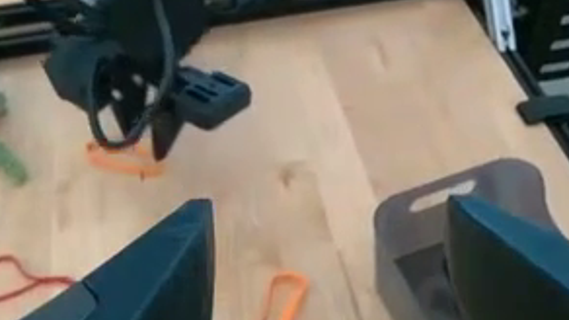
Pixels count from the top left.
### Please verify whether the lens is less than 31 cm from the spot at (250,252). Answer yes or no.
no

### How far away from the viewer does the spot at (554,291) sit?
7.4 cm

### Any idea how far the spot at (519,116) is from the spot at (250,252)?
29.6 cm

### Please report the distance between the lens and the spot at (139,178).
57.5 cm

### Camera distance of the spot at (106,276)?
7.7 cm

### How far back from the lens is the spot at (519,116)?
61.8 cm

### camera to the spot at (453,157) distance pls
58.8 cm

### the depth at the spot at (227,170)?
57.9 cm

